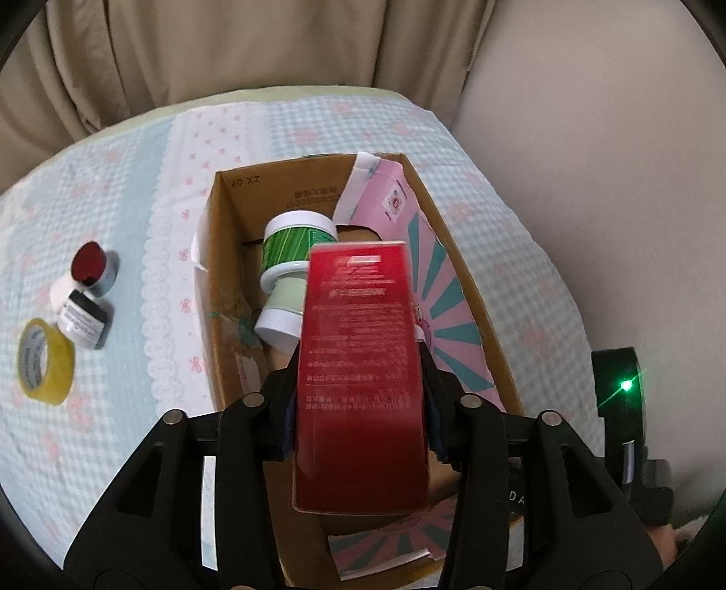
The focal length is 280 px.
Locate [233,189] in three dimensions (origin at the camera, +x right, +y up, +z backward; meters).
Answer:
(-0.118, 0.082, -0.224)

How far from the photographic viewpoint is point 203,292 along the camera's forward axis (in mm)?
166

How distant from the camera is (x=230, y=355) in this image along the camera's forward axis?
158 millimetres

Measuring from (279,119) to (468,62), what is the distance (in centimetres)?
50.5

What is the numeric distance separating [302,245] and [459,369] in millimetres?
161

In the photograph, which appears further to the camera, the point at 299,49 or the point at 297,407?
the point at 299,49

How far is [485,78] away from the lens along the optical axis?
1.657 ft

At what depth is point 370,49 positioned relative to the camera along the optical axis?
51.4 cm

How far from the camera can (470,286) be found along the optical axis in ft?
0.638

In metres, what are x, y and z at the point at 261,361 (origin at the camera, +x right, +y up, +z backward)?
(-0.083, -0.066, -0.210)

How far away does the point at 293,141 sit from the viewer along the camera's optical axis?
401 millimetres

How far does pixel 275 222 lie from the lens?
233 mm

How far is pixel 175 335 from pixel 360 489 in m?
0.257

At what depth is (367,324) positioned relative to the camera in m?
0.096

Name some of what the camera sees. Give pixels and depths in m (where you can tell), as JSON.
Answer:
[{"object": "green light", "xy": [626, 384]}, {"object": "tall red printed box", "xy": [361, 363], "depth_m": 0.088}, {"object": "red-lidded jar", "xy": [91, 263]}, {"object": "wall", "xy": [590, 159], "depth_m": 0.333}, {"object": "yellow tape roll", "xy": [43, 368]}, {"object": "open cardboard box", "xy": [218, 282], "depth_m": 0.173}]

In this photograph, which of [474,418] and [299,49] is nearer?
[474,418]

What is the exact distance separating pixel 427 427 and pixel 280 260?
0.177 meters

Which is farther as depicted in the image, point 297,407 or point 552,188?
point 552,188
